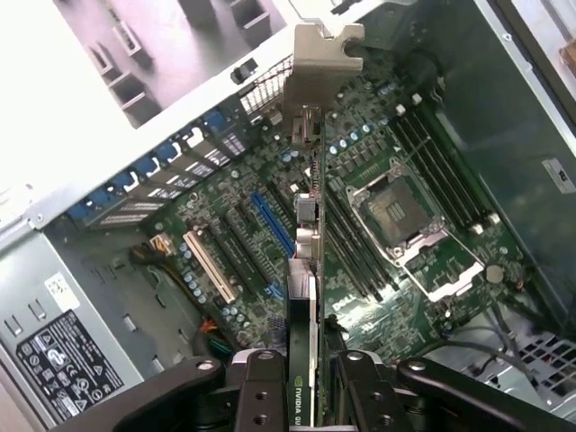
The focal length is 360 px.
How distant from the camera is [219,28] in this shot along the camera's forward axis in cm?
39.4

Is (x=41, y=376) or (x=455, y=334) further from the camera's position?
(x=455, y=334)

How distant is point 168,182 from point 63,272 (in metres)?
0.111

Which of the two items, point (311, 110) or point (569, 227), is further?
point (569, 227)

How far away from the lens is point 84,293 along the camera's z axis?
9.45 inches

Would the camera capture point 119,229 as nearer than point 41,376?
No

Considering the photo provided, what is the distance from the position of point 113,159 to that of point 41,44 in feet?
0.939

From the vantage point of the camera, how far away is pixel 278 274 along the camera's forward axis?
0.383m

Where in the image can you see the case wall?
[261,89]

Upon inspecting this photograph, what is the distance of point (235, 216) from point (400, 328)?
0.710 ft

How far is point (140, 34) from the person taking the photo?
15.55 inches

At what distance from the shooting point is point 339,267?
1.254 feet

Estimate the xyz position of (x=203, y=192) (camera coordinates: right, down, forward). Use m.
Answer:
(-0.090, -0.030, 0.384)

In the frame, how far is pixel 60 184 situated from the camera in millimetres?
233

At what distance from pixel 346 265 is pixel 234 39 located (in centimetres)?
28.0

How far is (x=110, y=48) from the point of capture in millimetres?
393

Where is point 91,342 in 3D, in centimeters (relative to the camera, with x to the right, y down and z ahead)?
(-13.4, 8.4, 24.0)

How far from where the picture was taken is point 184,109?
23.0 cm
